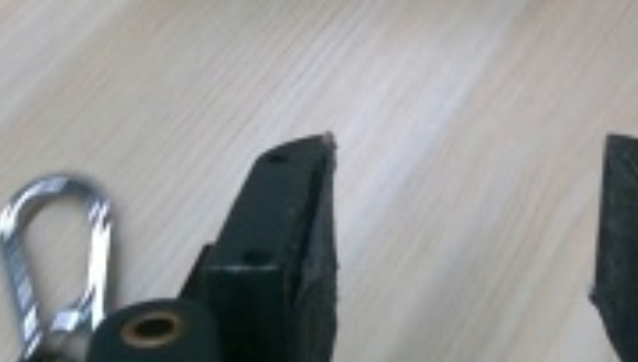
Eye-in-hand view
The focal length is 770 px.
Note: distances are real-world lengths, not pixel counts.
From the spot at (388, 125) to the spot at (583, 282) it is 5.4 cm.
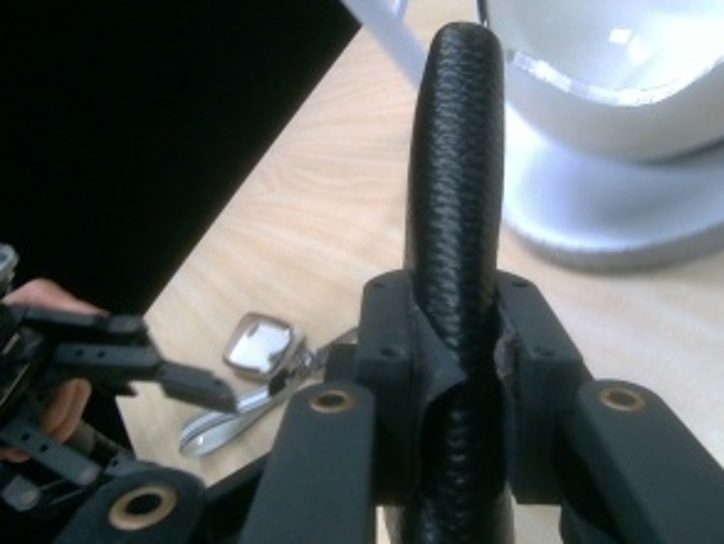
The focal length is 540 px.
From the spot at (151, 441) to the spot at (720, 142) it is 39.6 cm.
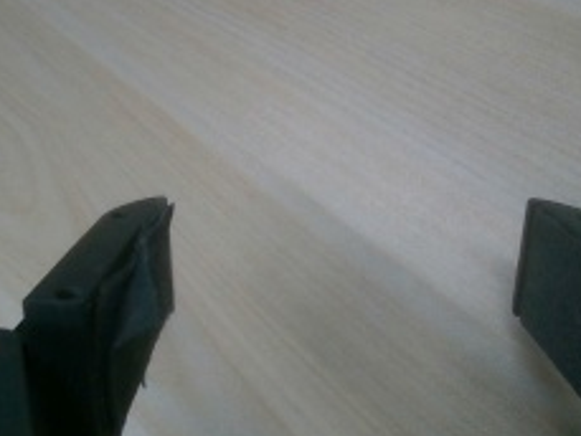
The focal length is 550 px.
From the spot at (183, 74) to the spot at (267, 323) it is 8.3 cm.
